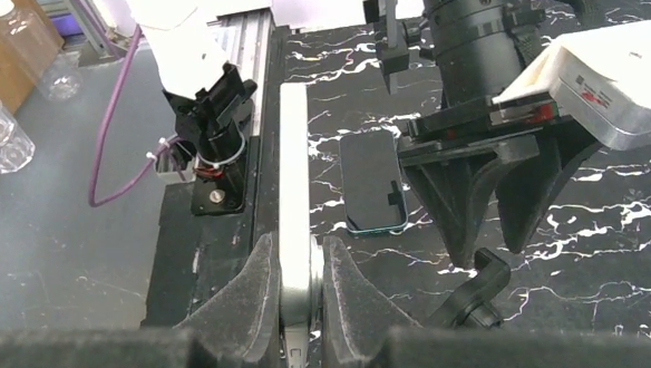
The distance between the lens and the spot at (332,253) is 125mm.
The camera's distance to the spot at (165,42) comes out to 481mm.
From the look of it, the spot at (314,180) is 614mm from the camera.
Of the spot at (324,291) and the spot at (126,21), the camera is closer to the spot at (324,291).
